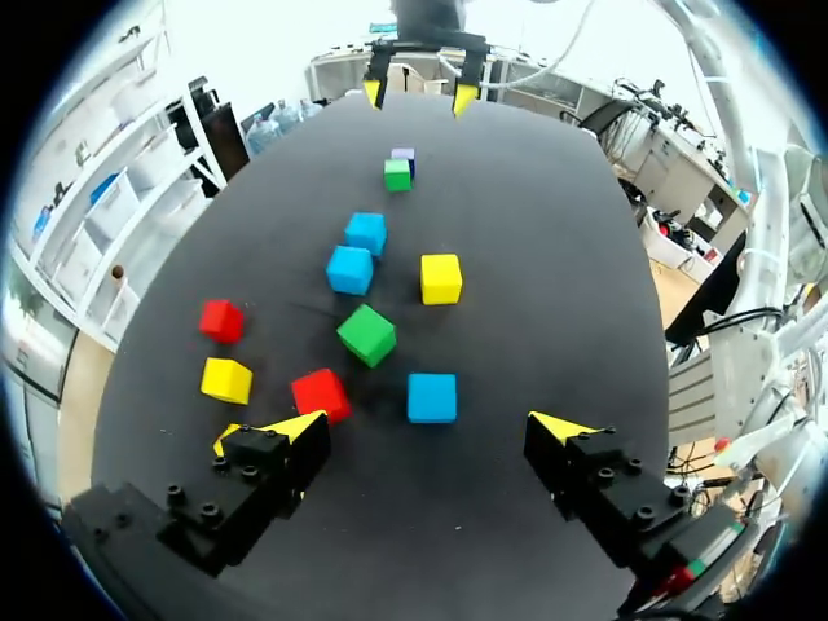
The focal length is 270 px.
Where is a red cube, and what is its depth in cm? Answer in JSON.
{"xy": [317, 391], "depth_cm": 16.8}
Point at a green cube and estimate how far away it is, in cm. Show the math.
Position in the image: (366, 333)
Edge pixels: (351, 351), (384, 318)
Apparent size = sqrt((384 - 351)^2 + (351 - 318)^2) = 47 px
True size: about 3.4 cm
Depth = focal length * true size / apparent size = 270 * 3.4 / 47 = 19.5 cm
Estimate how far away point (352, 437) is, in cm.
18.1
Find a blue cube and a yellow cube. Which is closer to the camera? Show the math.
Blue cube: at (432, 391), depth: about 17.2 cm
Yellow cube: at (441, 278), depth: about 21.4 cm
Compare the depths: 17.2 < 21.4
Closer: blue cube
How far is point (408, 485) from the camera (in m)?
0.166
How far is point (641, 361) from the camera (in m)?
0.213
